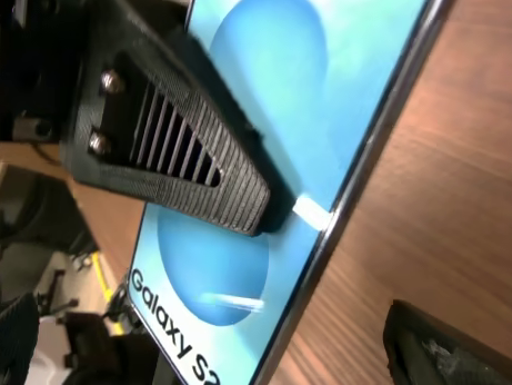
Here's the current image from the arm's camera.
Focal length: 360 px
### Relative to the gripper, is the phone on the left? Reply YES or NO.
NO.

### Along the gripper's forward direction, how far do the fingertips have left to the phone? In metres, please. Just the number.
0.008

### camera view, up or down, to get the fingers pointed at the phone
up

